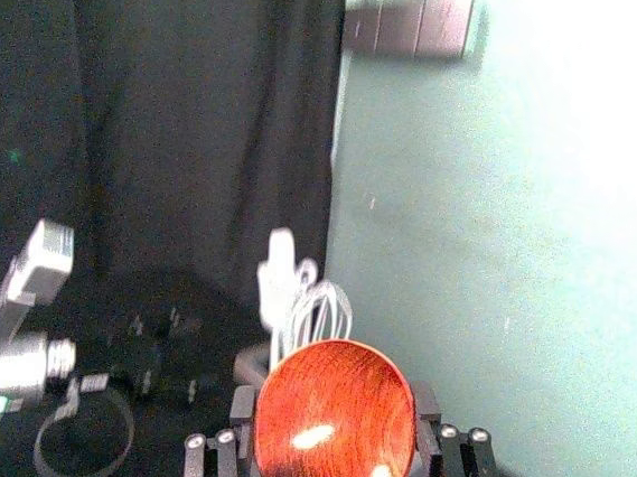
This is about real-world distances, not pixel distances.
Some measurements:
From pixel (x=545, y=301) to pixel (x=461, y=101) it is 36.8 centimeters.
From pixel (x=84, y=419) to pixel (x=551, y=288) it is 69.5 centimeters.
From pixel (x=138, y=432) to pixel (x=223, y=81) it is 62.2 centimeters.
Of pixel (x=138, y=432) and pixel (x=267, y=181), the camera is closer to pixel (x=138, y=432).
